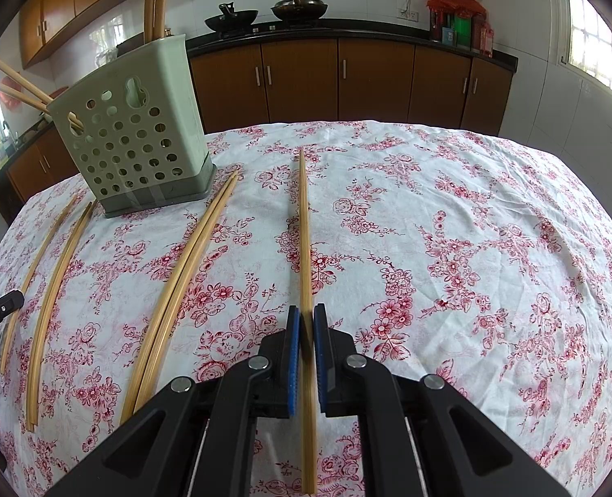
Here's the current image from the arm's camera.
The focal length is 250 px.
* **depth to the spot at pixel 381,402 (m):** 0.06
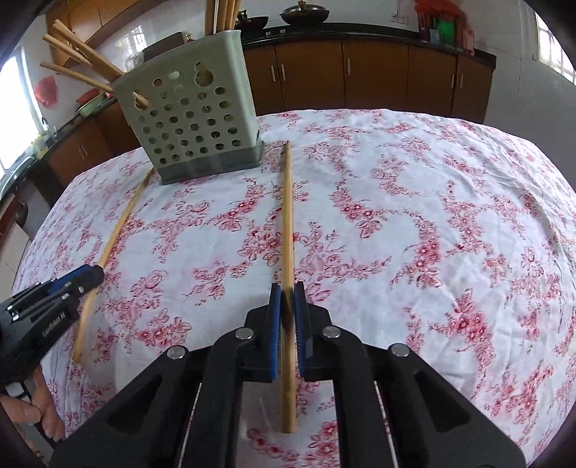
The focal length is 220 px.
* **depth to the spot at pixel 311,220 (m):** 0.16
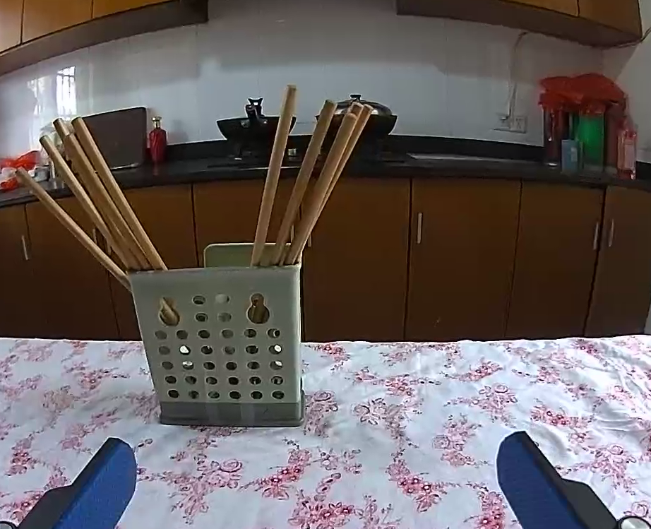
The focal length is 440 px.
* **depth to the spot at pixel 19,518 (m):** 0.21
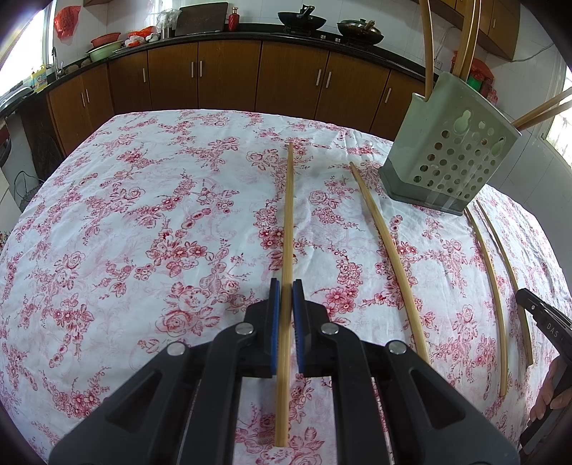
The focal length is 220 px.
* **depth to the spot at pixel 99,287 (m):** 0.10
